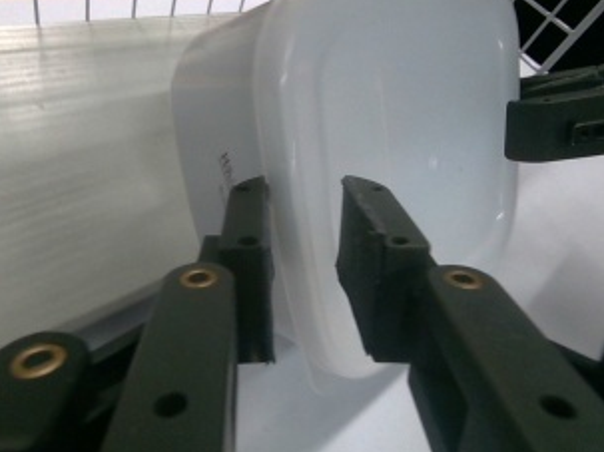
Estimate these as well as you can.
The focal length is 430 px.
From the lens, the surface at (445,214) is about 17.7 centimeters away.
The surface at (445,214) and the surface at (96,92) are 16.3 centimeters apart.
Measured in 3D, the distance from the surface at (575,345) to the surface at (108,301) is 23.5 centimeters.
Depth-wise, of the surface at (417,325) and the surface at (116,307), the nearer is the surface at (417,325).
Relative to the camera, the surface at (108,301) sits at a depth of 13.9 centimeters.
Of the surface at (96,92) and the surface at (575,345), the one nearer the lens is the surface at (96,92).
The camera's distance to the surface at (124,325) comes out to 15.0 centimeters.
